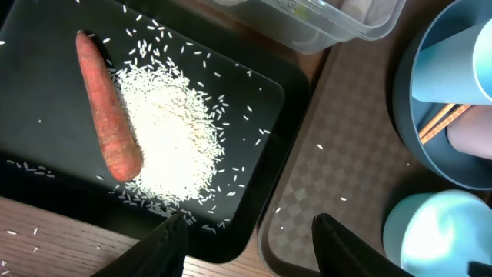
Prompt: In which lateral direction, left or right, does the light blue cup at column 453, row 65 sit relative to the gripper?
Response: right

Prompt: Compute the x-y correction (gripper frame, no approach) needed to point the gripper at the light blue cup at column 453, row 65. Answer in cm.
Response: 17.9cm to the right and 3.5cm up

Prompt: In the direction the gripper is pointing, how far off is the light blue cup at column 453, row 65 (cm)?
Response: about 15.0cm

